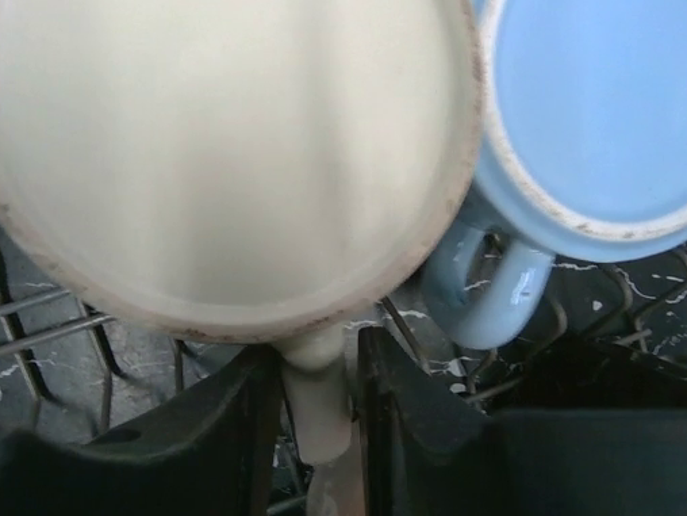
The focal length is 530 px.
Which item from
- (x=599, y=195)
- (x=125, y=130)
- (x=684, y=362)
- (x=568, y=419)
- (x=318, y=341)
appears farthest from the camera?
(x=684, y=362)

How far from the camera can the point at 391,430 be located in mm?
78

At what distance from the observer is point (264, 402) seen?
0.352ft

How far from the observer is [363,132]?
0.10 metres

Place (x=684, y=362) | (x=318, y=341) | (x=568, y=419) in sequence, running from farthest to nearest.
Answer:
(x=684, y=362) → (x=318, y=341) → (x=568, y=419)

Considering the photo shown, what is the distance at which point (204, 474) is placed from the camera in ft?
0.20

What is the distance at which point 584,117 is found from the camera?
139 mm

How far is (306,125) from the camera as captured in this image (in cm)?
10.2

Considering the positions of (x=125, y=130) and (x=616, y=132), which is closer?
(x=125, y=130)

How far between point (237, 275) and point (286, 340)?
22 millimetres

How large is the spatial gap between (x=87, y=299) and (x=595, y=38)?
5.34 inches

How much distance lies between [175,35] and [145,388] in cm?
16.4

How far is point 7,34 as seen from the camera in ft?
0.31

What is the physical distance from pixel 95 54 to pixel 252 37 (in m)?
0.03

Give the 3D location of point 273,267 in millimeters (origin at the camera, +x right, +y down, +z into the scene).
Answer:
(-14, 2, 105)

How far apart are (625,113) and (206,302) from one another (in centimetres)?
11.8

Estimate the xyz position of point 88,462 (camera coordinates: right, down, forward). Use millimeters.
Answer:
(-19, 15, 40)

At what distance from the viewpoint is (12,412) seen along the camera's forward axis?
214 mm

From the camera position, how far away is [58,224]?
0.10m

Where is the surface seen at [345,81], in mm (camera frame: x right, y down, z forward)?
(0, -33, 102)

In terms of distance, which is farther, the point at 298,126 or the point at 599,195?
the point at 599,195

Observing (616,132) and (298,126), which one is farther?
(616,132)

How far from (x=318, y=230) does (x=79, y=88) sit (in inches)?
1.96
